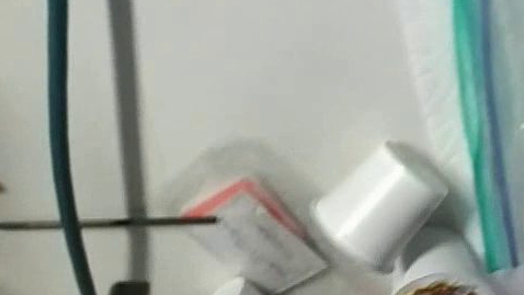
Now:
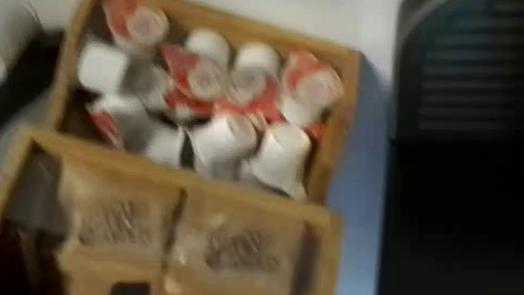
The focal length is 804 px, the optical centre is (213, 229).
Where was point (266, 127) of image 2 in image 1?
out of view
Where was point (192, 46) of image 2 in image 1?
out of view
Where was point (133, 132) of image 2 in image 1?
out of view
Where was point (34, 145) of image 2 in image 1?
out of view
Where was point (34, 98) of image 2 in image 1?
out of view
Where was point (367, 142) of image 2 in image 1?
out of view
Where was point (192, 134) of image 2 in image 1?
out of view
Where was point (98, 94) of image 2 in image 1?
out of view
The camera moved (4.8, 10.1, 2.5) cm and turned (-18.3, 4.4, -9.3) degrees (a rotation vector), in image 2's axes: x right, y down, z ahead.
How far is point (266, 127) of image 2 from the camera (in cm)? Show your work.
Same point in image 1: out of view, so can't triangulate
Depth: about 50.2 cm
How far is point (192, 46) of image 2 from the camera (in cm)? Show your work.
Same point in image 1: out of view, so can't triangulate
Depth: about 48.3 cm
